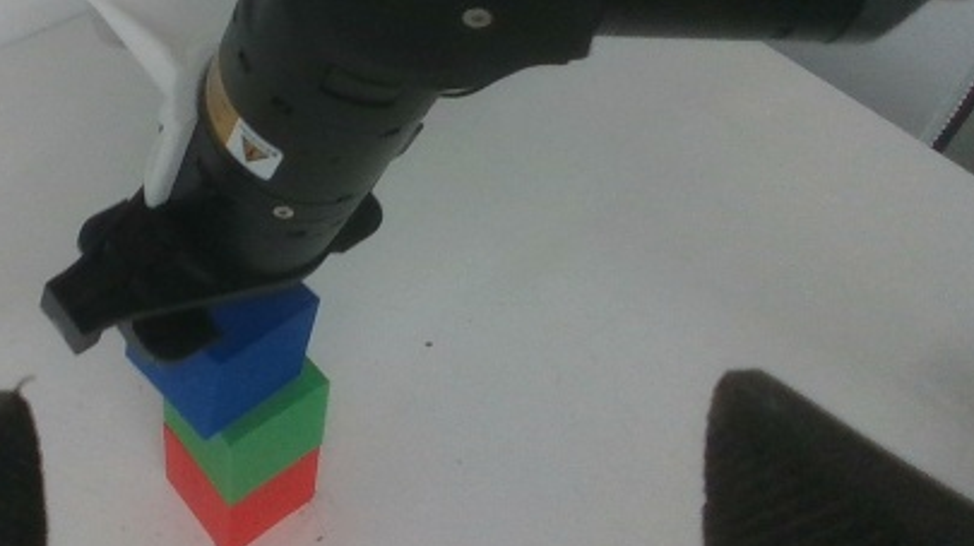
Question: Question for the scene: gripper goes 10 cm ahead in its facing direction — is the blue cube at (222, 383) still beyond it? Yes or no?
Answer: Yes

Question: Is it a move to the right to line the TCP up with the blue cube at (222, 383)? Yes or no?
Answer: No

